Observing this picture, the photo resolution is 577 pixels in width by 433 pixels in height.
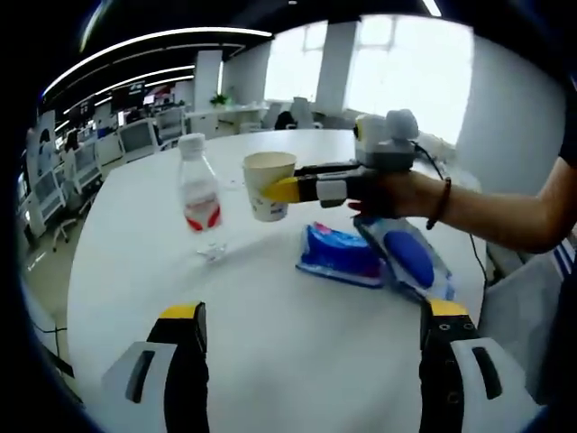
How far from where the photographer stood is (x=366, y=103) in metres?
2.289

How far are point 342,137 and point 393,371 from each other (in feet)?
3.958

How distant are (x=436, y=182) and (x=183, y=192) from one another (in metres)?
0.294

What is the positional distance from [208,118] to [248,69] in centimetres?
279.4

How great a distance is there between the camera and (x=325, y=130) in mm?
1257

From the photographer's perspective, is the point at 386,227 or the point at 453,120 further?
the point at 453,120

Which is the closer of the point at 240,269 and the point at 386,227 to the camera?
the point at 240,269

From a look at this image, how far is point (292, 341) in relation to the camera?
0.183m

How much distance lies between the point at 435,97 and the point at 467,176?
1.253 metres

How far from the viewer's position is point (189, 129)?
2.243 m

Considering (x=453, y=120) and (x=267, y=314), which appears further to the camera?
(x=453, y=120)

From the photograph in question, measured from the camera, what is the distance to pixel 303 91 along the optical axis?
9.792 feet

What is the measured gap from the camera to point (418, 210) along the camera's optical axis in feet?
0.671

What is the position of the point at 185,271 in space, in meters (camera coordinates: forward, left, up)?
(0.230, 0.180, -0.072)

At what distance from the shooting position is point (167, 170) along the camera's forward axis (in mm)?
497

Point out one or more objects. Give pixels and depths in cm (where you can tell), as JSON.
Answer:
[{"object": "clear water bottle", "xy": [198, 190]}, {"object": "blue packet", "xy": [339, 254], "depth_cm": 27.9}, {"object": "paper cup", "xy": [267, 183], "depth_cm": 21.6}, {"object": "white round table", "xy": [270, 361], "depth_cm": 16.0}]

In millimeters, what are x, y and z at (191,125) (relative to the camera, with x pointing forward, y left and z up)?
(2225, 1778, 1468)

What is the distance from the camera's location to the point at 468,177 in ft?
3.577
